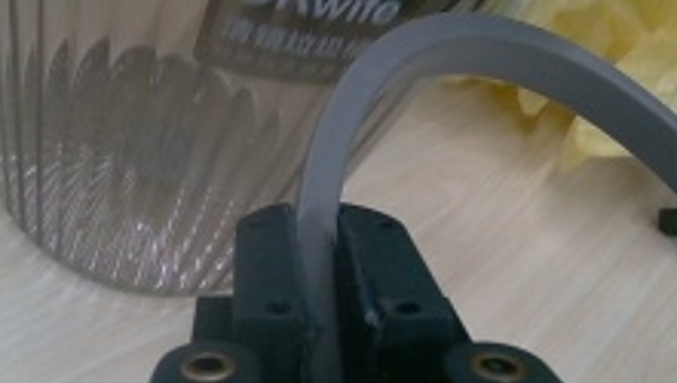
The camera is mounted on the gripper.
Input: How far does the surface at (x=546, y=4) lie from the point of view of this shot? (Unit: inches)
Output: Close to 16.6 in.
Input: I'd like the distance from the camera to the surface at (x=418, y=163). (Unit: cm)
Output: Its depth is about 43.4 cm.
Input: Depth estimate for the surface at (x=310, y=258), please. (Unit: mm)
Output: Its depth is about 100 mm.
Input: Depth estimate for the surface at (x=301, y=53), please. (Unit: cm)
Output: 17.4 cm from the camera.
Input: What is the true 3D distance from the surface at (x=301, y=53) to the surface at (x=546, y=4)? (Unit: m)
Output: Straight line: 0.290 m.
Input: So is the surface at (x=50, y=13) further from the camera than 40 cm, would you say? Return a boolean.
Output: False
